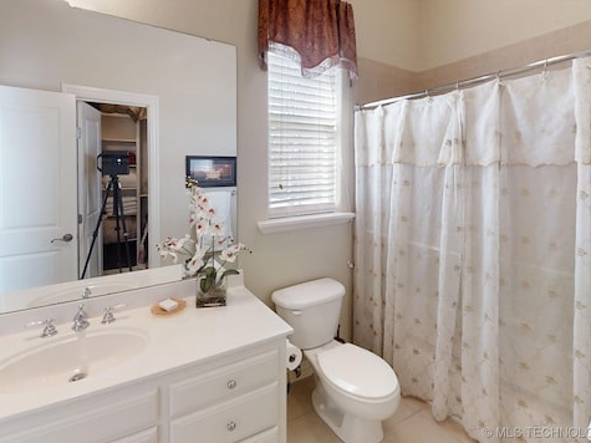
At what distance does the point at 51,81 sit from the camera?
1257 millimetres

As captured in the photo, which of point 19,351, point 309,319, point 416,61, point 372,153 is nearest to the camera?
point 19,351

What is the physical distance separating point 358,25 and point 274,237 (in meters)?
1.53

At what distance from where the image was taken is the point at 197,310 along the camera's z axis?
1455mm

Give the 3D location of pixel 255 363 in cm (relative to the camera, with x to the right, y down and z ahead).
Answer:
(-15, 53, 123)

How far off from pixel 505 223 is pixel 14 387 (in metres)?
2.13

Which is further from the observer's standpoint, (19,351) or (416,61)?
(416,61)

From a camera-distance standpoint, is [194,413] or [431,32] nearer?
[194,413]

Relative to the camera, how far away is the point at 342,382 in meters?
1.59

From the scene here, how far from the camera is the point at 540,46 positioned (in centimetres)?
197

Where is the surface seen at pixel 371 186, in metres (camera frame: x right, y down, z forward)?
(0.49, -0.23, 2.22)

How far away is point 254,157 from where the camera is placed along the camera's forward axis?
5.97 feet

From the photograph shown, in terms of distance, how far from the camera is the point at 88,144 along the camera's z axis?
134cm

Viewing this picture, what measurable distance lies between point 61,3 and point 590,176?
223 cm

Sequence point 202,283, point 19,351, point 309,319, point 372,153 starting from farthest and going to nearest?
point 372,153 → point 309,319 → point 202,283 → point 19,351

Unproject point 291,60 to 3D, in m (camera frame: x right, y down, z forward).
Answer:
(-0.03, -0.92, 1.88)

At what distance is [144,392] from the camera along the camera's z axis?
1.00 meters

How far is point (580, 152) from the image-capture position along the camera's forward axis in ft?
4.53

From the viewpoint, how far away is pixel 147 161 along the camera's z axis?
148cm

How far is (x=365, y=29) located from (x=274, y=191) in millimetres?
1297

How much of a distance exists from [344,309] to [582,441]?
1.28 metres

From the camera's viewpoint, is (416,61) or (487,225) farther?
(416,61)

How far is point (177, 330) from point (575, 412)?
1.68 m
